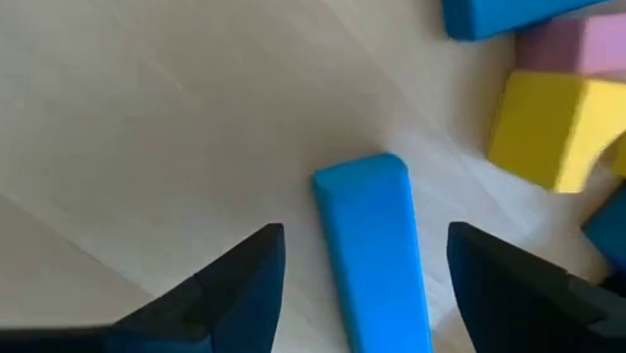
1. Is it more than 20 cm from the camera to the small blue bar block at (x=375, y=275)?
No
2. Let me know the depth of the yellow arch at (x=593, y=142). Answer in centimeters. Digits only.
10
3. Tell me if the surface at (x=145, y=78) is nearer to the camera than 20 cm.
Yes
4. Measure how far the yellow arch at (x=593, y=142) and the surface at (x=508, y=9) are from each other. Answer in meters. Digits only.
0.04
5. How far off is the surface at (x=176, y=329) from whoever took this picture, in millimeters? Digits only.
58
